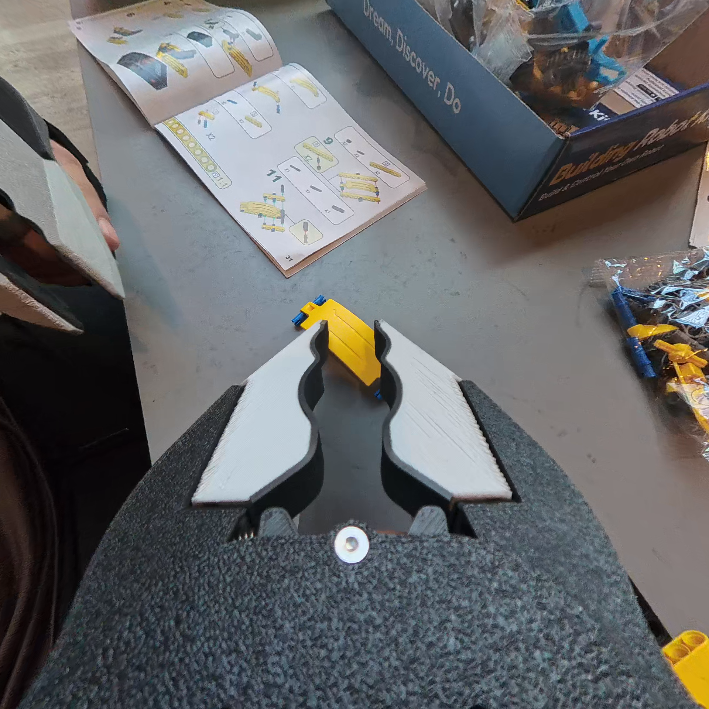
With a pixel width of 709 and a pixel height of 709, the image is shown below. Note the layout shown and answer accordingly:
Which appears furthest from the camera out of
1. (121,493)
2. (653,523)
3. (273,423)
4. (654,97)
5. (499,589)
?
(654,97)

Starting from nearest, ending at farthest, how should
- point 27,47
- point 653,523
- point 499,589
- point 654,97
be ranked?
1. point 499,589
2. point 653,523
3. point 654,97
4. point 27,47

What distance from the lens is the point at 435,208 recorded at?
0.21 meters

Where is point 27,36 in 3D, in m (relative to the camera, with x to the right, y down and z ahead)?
(-1.650, -1.606, 1.503)

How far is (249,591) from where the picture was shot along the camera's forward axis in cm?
4.6

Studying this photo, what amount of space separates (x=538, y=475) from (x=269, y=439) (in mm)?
64

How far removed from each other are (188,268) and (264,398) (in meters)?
0.15

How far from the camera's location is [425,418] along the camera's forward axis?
8.3cm

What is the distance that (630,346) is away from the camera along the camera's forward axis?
0.17m

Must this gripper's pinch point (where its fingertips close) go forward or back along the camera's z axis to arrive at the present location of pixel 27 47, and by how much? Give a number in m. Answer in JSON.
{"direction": "forward", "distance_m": 1.317}

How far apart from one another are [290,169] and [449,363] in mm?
182

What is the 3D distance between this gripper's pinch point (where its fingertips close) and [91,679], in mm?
132

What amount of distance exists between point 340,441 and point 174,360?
0.10 meters

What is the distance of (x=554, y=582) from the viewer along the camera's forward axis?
50mm

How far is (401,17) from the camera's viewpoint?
0.730 ft

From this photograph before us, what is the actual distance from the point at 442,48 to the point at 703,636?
0.32 metres

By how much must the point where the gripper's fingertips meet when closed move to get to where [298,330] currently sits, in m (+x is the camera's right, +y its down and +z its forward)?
(-0.033, 0.000, 0.025)

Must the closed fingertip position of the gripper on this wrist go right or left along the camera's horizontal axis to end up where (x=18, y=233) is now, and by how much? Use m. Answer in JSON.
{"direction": "left", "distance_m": 0.176}

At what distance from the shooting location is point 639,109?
0.543 ft

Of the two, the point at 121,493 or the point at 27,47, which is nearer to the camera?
the point at 121,493

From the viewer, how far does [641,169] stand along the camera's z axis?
230mm

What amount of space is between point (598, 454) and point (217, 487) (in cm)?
18.1

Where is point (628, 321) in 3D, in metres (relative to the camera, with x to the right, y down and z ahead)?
(0.160, -0.019, 0.174)

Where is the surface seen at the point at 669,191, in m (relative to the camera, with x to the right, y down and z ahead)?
(0.236, -0.122, 0.222)

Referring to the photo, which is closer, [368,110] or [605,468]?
[605,468]

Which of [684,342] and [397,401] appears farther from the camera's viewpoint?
[684,342]

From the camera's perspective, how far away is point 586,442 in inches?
6.13
